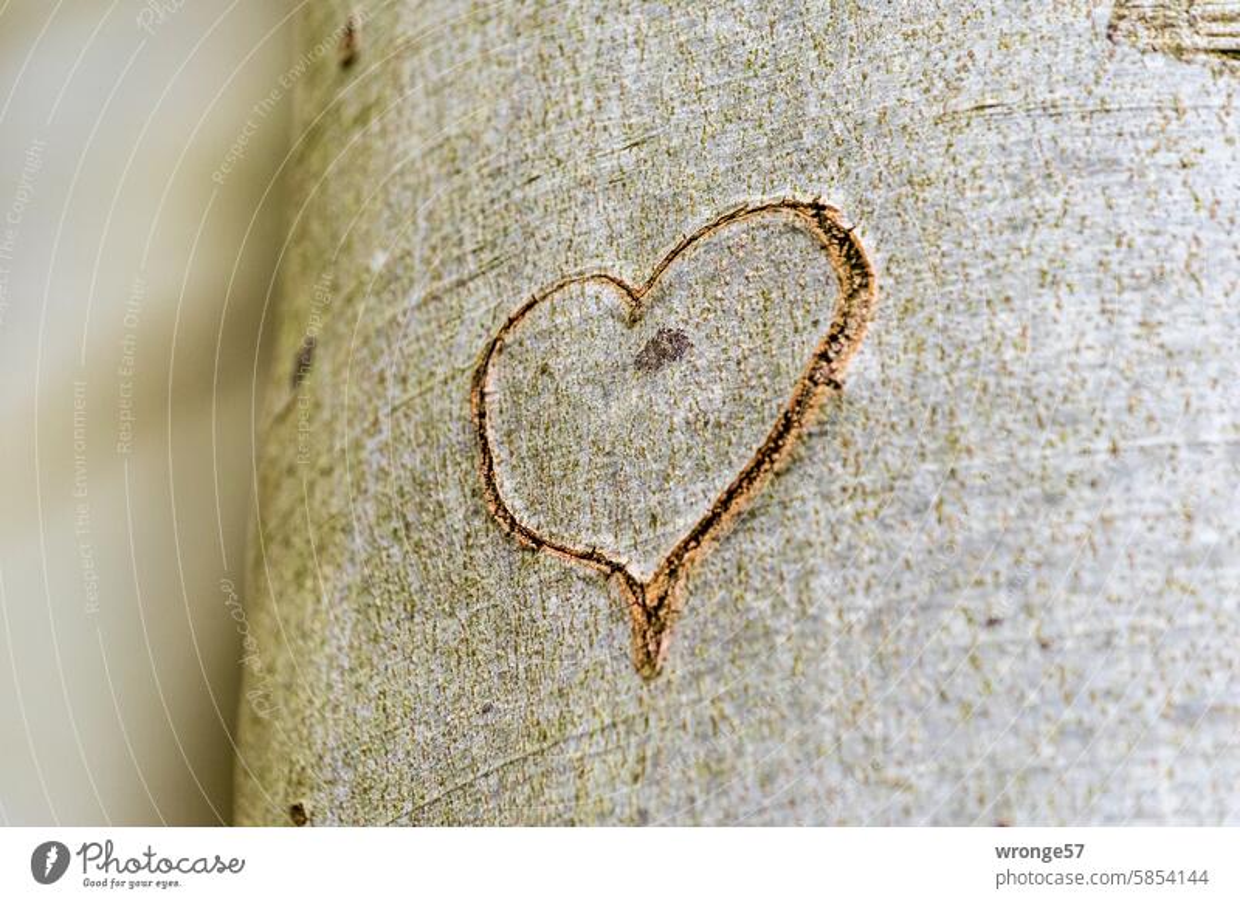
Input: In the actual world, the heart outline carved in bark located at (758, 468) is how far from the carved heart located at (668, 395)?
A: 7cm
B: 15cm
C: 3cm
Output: C
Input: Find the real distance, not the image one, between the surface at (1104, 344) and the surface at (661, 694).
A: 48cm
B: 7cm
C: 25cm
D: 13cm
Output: D
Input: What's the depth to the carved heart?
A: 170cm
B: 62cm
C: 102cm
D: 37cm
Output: D
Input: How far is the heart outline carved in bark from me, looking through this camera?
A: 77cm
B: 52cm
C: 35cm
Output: C
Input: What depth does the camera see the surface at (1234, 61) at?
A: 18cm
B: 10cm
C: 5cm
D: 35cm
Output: D
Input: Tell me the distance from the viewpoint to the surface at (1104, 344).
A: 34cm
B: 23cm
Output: A
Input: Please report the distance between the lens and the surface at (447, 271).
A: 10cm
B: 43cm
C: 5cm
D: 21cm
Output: B
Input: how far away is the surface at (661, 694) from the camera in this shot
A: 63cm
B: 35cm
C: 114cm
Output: B
